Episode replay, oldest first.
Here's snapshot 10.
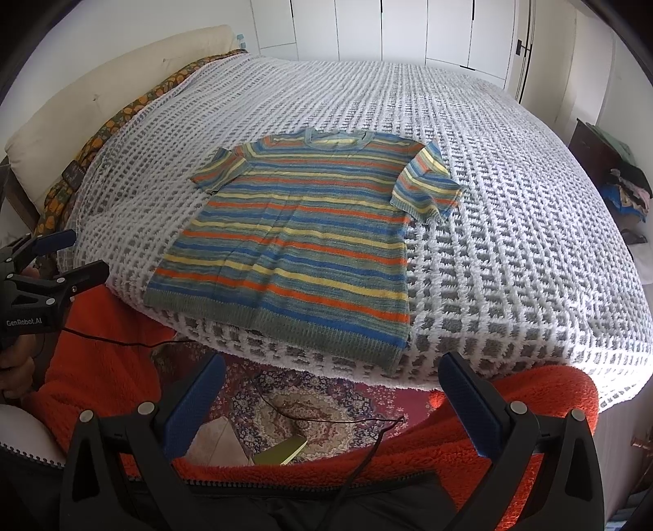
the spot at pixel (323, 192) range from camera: 0.425 meters
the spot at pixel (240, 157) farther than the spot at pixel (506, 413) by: 0.448 meters
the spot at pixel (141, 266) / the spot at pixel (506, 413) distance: 0.533 meters
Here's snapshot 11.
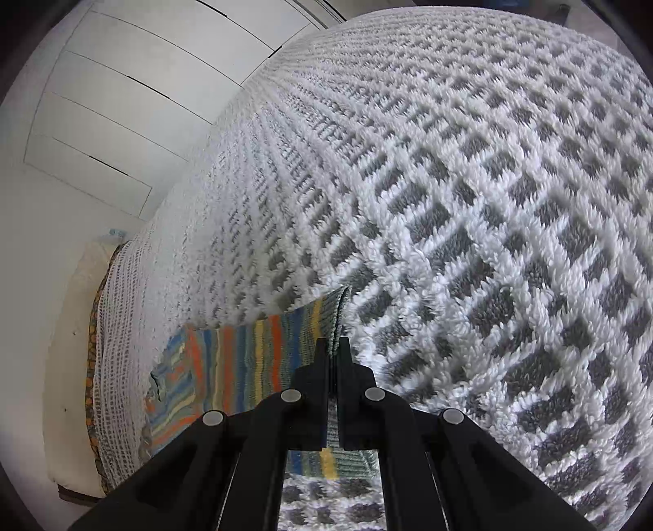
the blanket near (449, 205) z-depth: 0.127 meters
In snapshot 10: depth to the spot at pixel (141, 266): 0.380 meters
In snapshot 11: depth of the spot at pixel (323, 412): 0.074 meters
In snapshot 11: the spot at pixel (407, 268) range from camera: 0.135 meters
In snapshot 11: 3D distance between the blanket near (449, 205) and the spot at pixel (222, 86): 2.009 meters
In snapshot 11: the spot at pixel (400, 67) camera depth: 0.195 meters
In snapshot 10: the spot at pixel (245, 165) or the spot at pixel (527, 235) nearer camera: the spot at pixel (527, 235)
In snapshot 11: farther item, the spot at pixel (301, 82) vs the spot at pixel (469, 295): the spot at pixel (301, 82)
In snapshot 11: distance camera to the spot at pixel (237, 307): 0.240 meters
